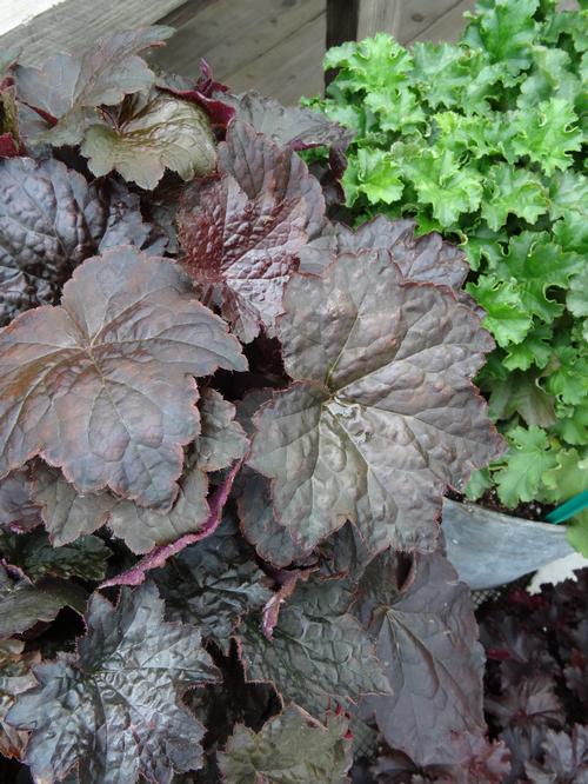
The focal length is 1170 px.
<question>Say the depth of the green leaf at (x=314, y=651). Tell me briefly.</question>
<answer>The green leaf at (x=314, y=651) sits about 48.3 centimetres away.</answer>
<question>If I'm looking through this camera, how far away is the spot at (x=19, y=361)? Tell me briefly.</question>
<answer>Around 44.2 centimetres.</answer>
<question>Check if the spot at (x=468, y=517) is closer to camera than the spot at (x=155, y=418). Answer yes or no.</question>
<answer>no</answer>
<question>Could you tell me how far apart the green leaf at (x=314, y=651) and the crinkled leaf surface at (x=372, y=404) really are? Tell me briefly.</question>
<answer>Somewhere around 10.6 centimetres.</answer>
<question>What's the camera depth reading for the crinkled leaf surface at (x=372, y=404)? Tell me briefly.</question>
<answer>It's 46.5 centimetres away.</answer>
<question>Is the gap between the camera and the spot at (x=402, y=473) smaller than 30 centimetres? Answer yes or no.</question>
<answer>no</answer>
<question>How far from the spot at (x=402, y=473) is the spot at (x=19, y=361)? Tell me briefly.</question>
<answer>It comes to 15.3 centimetres.</answer>
